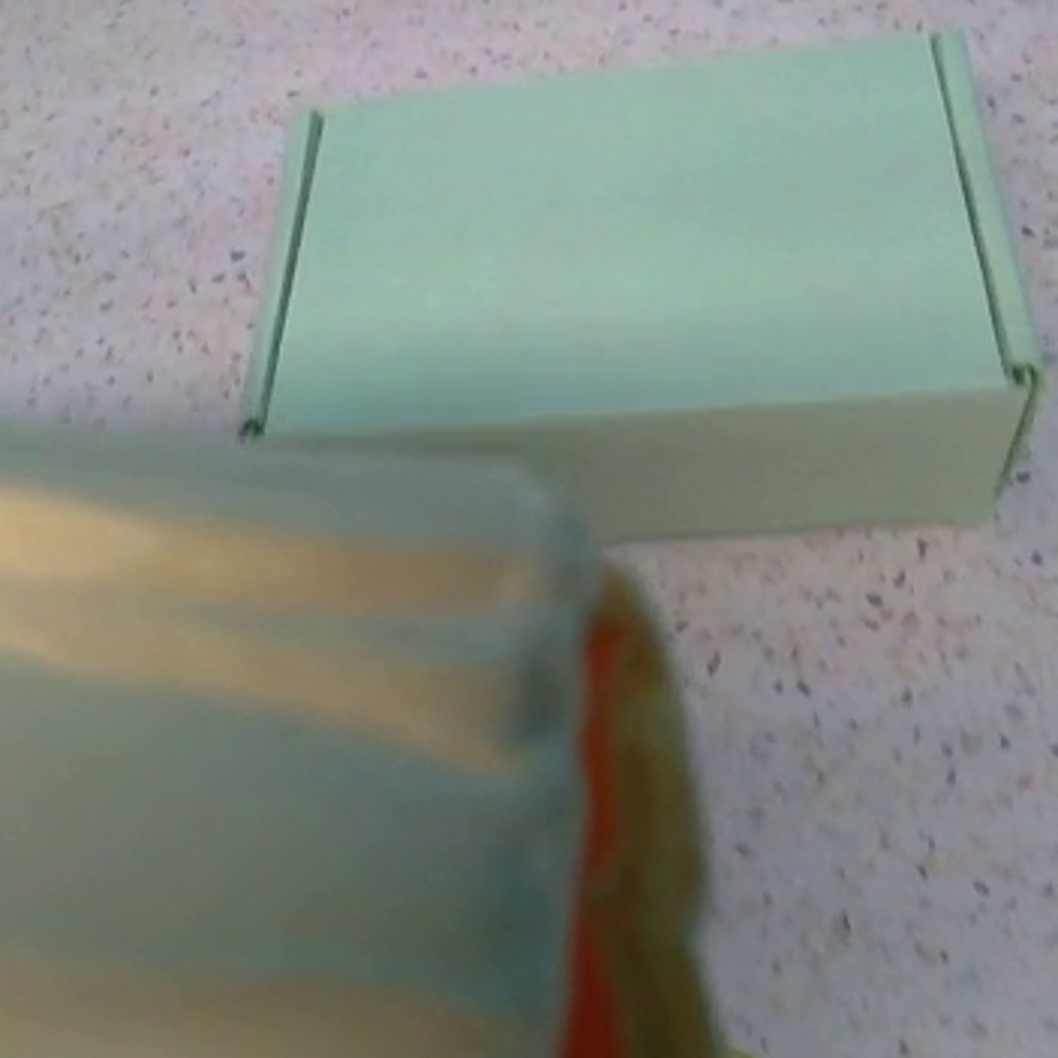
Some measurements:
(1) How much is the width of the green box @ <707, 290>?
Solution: 14.9cm
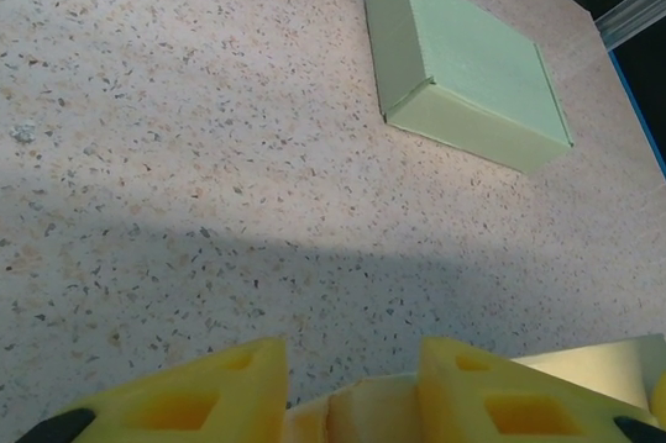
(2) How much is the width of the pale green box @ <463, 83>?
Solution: 16.8cm
